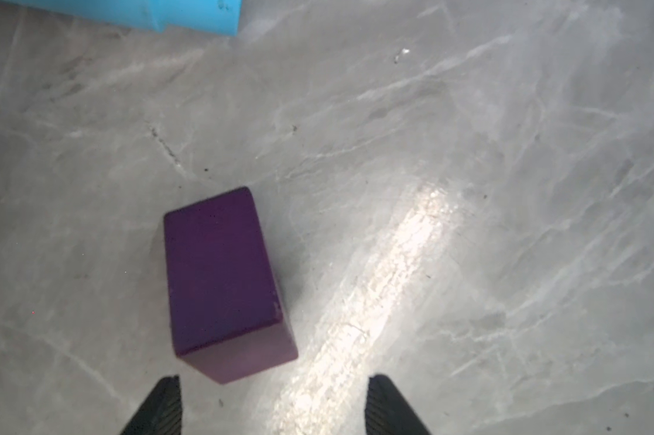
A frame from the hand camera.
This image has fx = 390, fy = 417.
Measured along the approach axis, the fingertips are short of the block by 25mm.
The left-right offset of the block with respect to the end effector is 14mm to the left.
